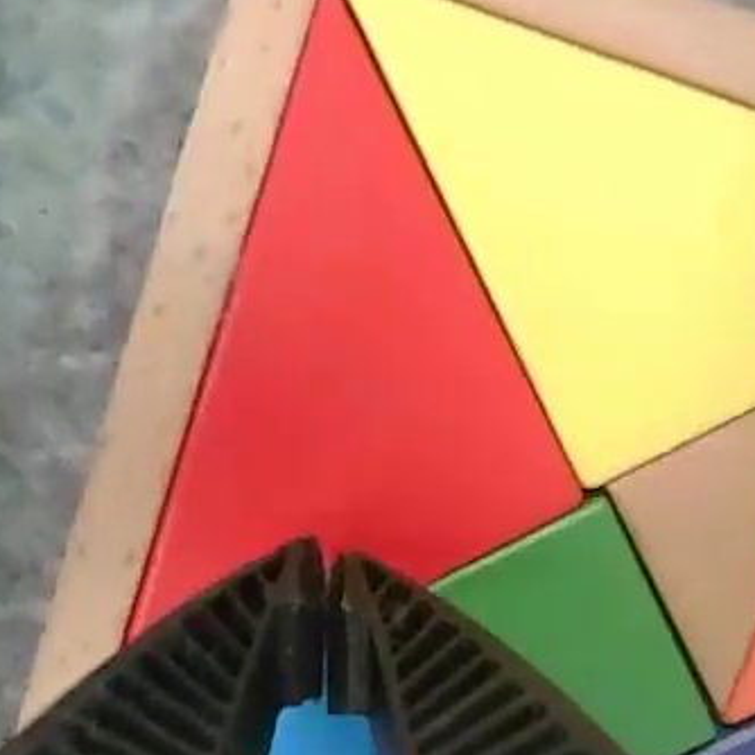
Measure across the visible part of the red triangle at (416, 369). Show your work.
Real size ~ 4.2 cm
Edge pixels: (225, 311), (541, 407)
Size in pixels = sqrt((541 - 225)**2 + (407 - 311)**2) = 330 px
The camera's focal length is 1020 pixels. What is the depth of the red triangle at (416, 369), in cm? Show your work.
Distance from the camera = focal length * real size / size in pixels = 1020 * 4.2 / 330 = 13.0 cm
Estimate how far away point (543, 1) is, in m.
0.123
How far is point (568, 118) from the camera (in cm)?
12.6
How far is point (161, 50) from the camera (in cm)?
13.2
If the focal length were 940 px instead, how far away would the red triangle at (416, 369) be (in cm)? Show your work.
Distance from the camera = focal length * real size / size in pixels = 940 * 4.2 / 330 = 12.0 cm
